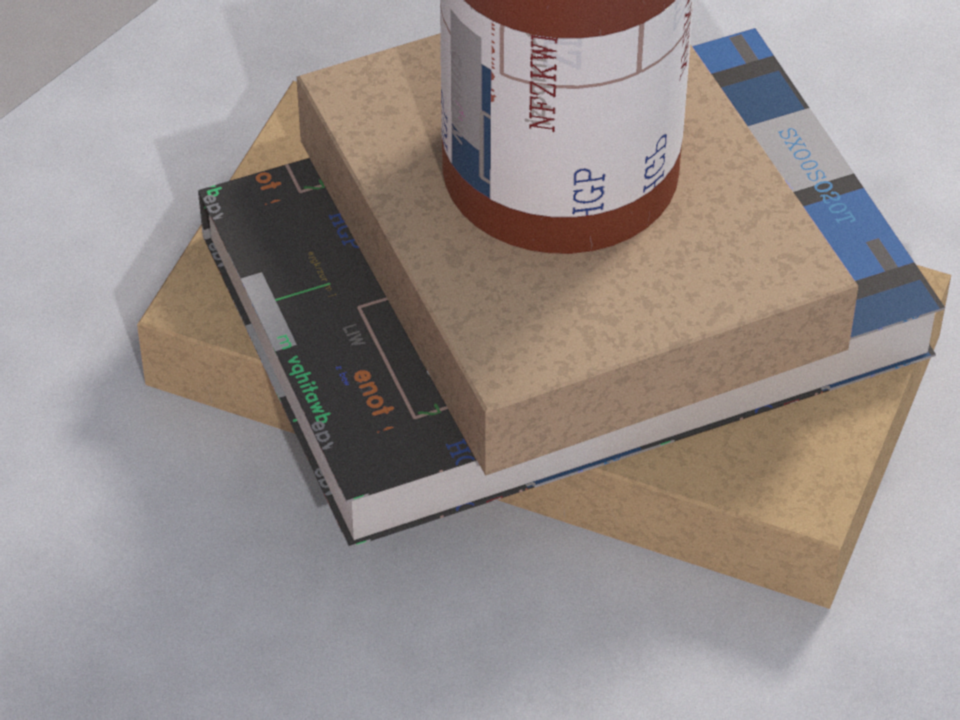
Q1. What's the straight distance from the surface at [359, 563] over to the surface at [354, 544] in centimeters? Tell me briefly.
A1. I get 3.4 centimeters.

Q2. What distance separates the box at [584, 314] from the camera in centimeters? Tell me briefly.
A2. It's about 76.5 centimeters away.

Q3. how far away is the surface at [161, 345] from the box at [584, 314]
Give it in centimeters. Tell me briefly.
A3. It comes to 13.8 centimeters.

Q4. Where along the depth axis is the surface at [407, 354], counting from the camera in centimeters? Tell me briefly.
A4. Estimated at 79.3 centimeters.

